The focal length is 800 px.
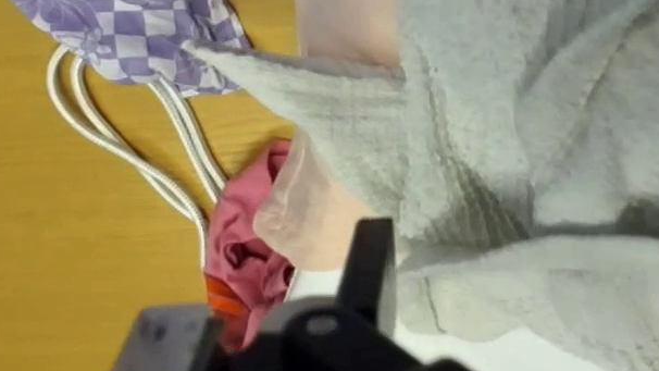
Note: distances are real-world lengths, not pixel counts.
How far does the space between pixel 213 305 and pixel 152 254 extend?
0.207 feet

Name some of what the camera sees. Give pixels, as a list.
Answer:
- gray cloth (648, 99)

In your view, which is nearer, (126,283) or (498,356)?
(498,356)

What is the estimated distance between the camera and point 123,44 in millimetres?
438

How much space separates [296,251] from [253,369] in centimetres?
22.6

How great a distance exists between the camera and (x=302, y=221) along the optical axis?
331mm

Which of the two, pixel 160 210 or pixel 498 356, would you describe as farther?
pixel 160 210

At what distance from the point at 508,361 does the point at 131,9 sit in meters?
0.25

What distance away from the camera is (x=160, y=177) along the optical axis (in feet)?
1.74

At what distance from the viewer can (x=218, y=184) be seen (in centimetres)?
52.4

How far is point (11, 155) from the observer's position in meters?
0.56

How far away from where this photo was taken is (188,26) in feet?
1.47

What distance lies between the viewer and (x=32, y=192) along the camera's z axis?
574 mm

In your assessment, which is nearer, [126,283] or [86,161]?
[86,161]

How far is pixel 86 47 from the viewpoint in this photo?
1.449 feet

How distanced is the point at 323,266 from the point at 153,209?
9.80 inches

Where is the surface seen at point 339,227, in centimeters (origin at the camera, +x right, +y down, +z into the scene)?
(0.5, 1.7, 31.9)

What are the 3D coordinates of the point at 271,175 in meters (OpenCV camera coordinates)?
(-0.033, -0.006, 0.488)
